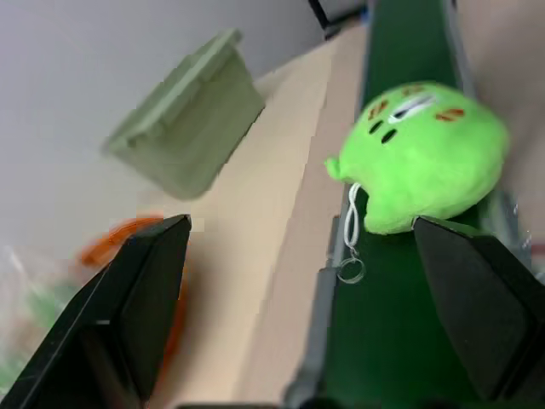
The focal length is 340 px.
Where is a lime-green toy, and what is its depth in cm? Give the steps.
Pixel: (424, 149)
Endpoints: (366, 190), (487, 109)
Size in the image = √((487 - 366)² + (190 - 109)²) = 146 px
Real size ≈ 7.7 cm
Distance = focal length × real size / size in the image = 340 × 7.7 / 146 = 17.9 cm
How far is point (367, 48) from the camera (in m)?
0.387
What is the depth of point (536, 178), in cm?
23.2
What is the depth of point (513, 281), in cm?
6.6
